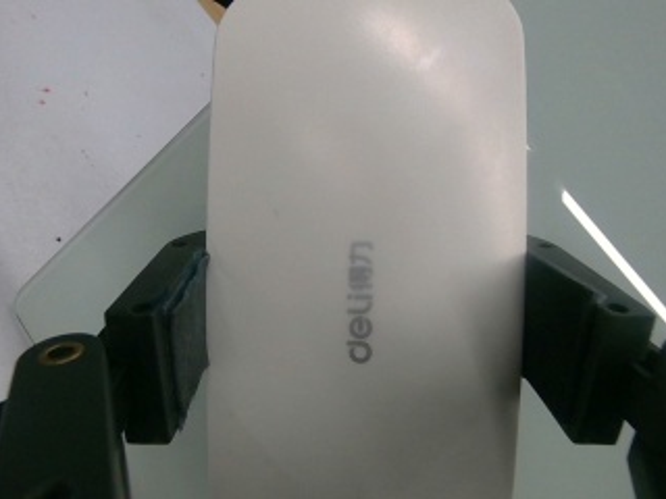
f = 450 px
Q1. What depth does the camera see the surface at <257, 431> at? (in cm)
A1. 8.7 centimetres.

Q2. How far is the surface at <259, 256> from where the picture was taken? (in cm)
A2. 8.6 centimetres.

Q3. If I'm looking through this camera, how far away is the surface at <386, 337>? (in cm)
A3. 8.5 centimetres.

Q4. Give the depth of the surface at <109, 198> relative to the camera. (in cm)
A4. 23.8 centimetres.

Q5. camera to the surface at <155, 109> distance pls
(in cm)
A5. 31.1 centimetres.

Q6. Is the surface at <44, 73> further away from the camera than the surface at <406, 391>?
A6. Yes.

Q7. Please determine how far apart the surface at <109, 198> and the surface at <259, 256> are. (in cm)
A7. 18.8 centimetres.

